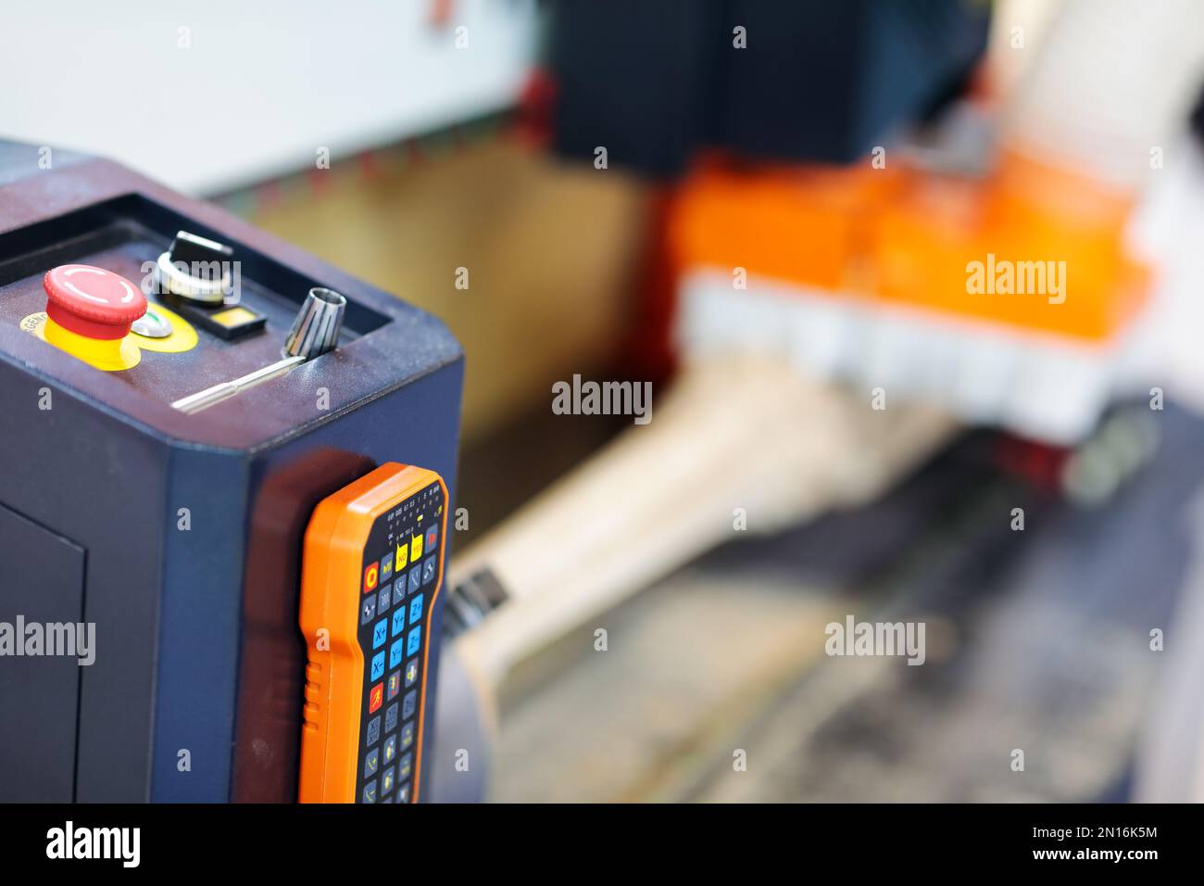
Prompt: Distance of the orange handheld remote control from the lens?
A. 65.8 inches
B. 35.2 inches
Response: B. 35.2 inches

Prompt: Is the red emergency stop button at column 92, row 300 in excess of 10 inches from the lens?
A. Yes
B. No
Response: A. Yes

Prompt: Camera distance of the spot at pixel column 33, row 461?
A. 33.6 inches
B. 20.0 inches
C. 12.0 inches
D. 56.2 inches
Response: A. 33.6 inches

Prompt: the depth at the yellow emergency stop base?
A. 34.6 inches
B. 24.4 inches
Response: A. 34.6 inches

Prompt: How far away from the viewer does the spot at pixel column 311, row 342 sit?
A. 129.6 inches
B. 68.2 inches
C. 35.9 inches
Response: C. 35.9 inches

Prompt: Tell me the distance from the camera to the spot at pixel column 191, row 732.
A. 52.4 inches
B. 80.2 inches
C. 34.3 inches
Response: C. 34.3 inches

